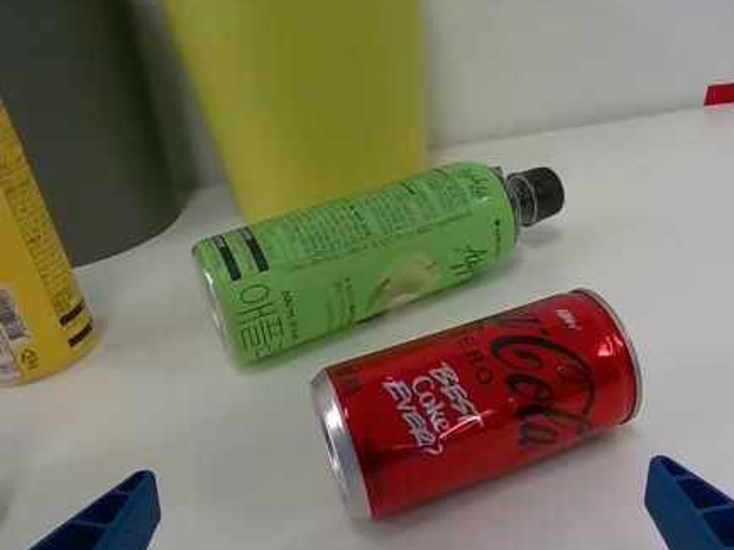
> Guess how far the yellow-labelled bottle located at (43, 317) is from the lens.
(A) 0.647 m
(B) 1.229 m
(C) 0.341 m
(C)
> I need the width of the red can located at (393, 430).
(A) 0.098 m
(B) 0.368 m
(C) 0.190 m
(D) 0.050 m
(D)
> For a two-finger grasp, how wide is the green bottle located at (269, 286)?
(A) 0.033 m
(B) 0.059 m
(B)
